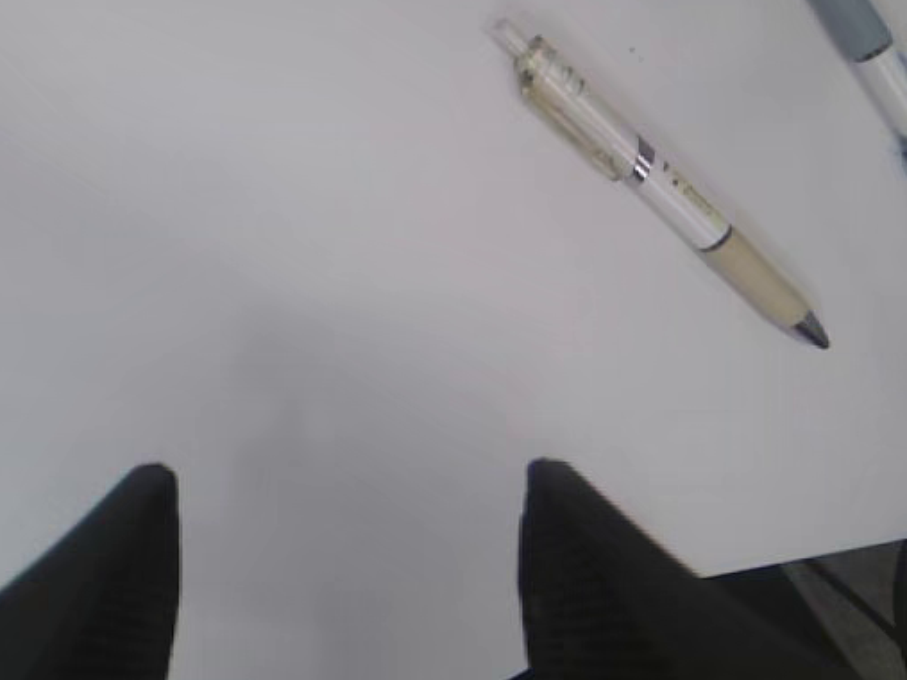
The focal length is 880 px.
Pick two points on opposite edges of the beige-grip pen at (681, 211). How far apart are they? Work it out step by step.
Physical size: about 15.0 cm
Endpoints: (493, 28), (821, 348)
Apparent size = sqrt((821 - 493)^2 + (348 - 28)^2) = 458 px
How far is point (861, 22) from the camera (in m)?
0.27
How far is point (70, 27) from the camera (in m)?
0.25
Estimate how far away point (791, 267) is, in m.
0.29
